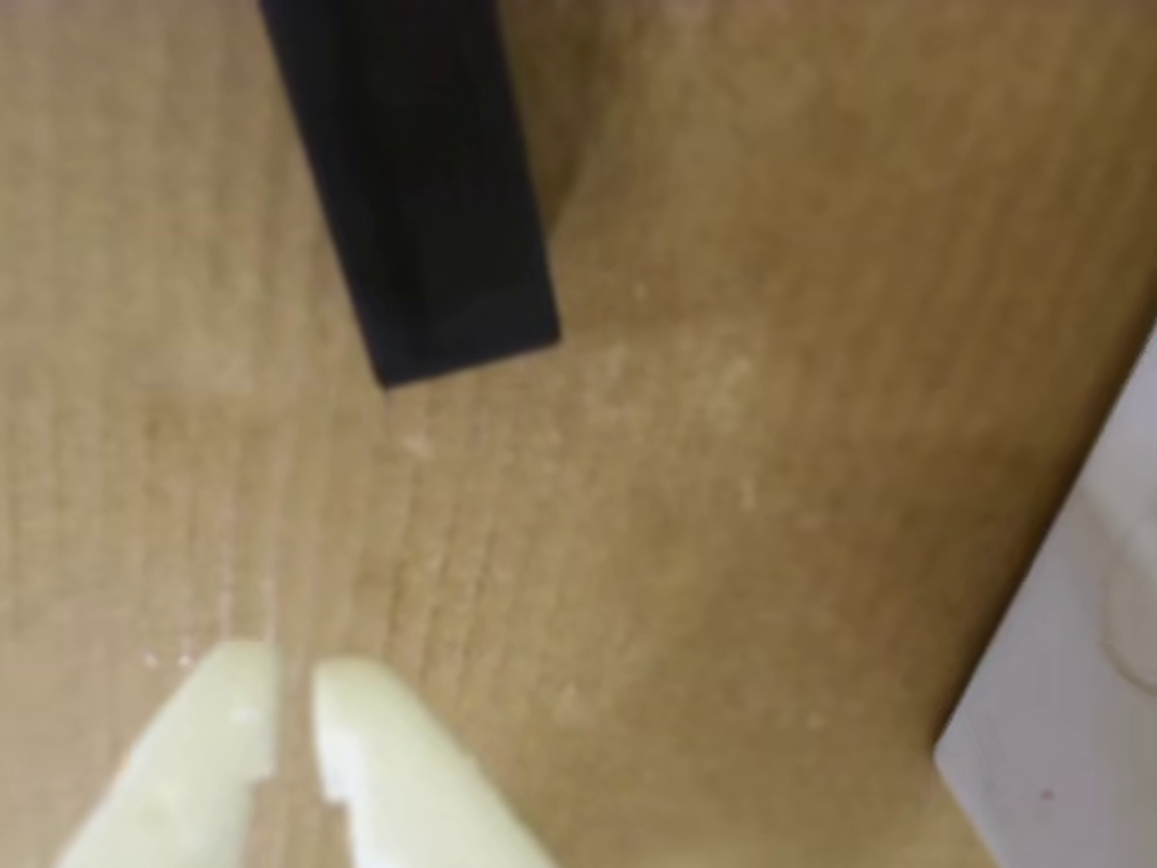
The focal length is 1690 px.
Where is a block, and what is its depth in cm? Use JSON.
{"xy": [412, 179], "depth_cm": 12.0}
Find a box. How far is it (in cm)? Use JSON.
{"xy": [1075, 740], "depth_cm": 14.7}
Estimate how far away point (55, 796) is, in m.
0.172
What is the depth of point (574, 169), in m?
0.137
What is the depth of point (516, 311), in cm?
12.4
